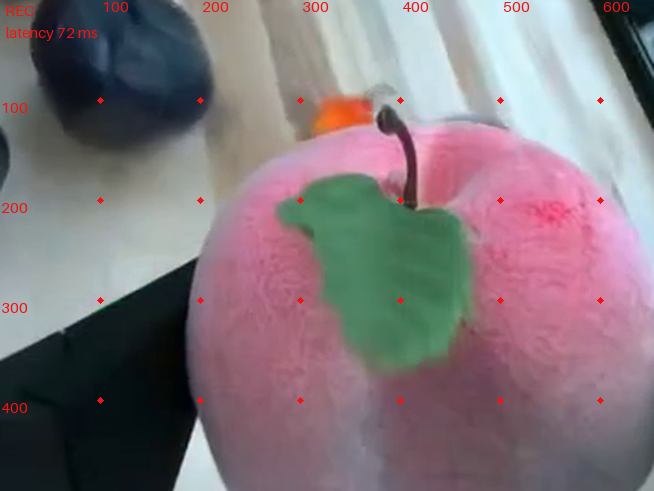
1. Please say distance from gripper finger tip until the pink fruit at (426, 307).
1.6 inches
